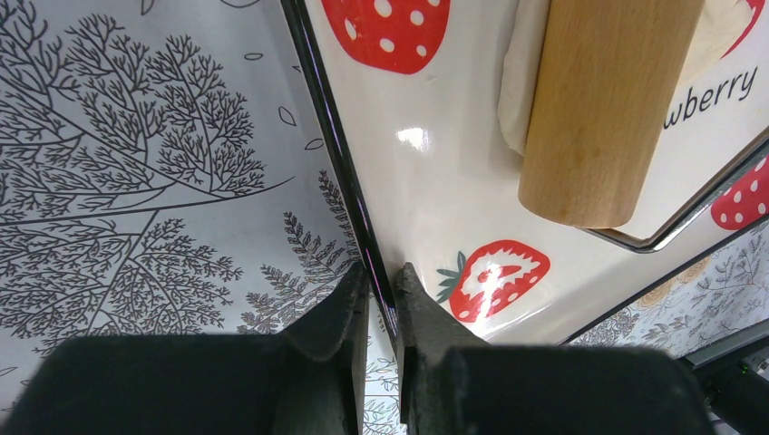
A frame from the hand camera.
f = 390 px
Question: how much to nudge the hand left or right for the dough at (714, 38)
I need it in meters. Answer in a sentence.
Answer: The left/right gap between the gripper fingers and the dough at (714, 38) measures 0.139m to the right.

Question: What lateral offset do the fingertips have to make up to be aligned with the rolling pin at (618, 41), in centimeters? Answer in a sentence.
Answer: To line the gripper up with the rolling pin at (618, 41), it needs to move 7.0cm to the right.

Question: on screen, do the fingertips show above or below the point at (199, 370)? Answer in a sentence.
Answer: In the photo, the fingertips are above the point at (199, 370).

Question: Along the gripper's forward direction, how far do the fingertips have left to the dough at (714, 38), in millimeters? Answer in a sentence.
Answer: The approach depth from the fingertips to the dough at (714, 38) is about 81mm.

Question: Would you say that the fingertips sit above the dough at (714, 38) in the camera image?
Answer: No.

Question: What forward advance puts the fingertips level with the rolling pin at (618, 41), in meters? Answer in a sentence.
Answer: Along where the gripper points, the separation between its tips and the rolling pin at (618, 41) is 0.031m.

